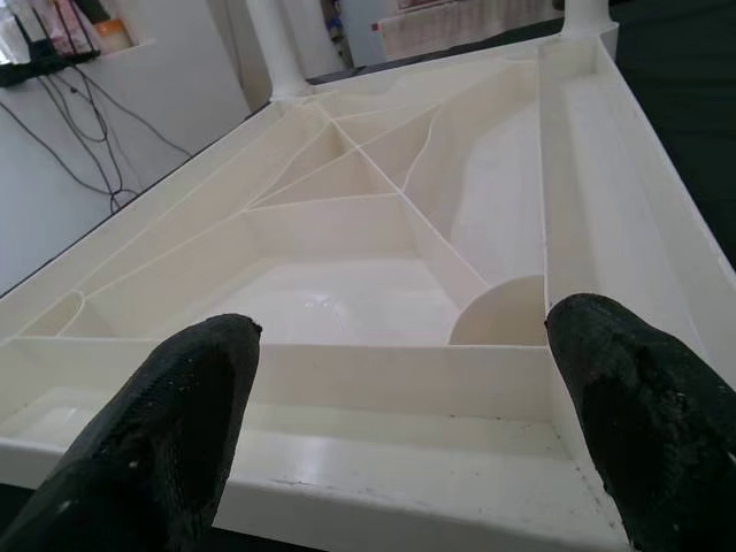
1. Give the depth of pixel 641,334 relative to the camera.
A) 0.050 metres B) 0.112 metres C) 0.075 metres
C) 0.075 metres
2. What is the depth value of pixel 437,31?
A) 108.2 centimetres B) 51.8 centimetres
A) 108.2 centimetres
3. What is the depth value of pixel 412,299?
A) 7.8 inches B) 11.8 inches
A) 7.8 inches
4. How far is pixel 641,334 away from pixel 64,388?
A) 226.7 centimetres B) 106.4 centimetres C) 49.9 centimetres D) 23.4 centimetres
D) 23.4 centimetres
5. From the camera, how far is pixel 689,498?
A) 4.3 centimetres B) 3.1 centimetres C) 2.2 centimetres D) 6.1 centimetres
D) 6.1 centimetres
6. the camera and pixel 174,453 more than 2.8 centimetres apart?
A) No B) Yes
B) Yes
